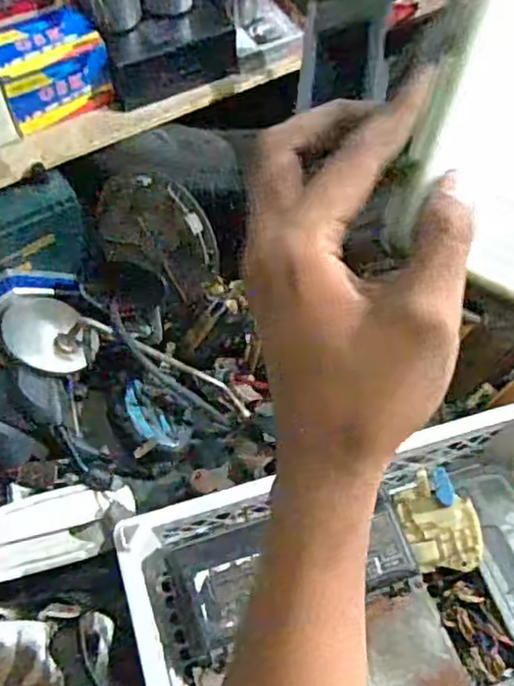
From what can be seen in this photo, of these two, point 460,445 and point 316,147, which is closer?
point 316,147

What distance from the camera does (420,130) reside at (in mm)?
249

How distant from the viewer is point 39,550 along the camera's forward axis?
666 mm

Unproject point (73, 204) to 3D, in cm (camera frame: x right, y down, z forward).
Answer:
(-19.5, -14.6, 73.9)

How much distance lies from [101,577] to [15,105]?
0.49m

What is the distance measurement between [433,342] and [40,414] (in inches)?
22.58

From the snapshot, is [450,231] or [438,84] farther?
[438,84]

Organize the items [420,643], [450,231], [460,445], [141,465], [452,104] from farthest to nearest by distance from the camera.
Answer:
[141,465] → [460,445] → [420,643] → [452,104] → [450,231]

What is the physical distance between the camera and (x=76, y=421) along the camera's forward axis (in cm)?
72.4

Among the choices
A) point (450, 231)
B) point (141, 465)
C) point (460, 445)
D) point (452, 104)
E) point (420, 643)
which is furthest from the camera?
point (141, 465)

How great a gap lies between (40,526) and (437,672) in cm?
42.0

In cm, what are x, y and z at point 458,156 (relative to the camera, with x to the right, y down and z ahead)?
(7.4, -6.7, 24.8)

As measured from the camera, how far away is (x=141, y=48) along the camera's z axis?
75.7 cm

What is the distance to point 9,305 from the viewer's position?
29.22 inches

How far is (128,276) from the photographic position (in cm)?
76.0

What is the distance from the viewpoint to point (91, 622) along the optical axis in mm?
680

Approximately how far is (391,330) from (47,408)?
0.56 metres

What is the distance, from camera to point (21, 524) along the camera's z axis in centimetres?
66.0

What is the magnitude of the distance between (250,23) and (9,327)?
1.443ft

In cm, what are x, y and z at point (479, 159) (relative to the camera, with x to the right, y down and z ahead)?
(8.3, -6.7, 24.9)

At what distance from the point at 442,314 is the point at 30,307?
2.023ft

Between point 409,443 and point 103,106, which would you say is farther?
point 103,106

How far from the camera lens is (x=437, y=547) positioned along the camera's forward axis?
0.64m
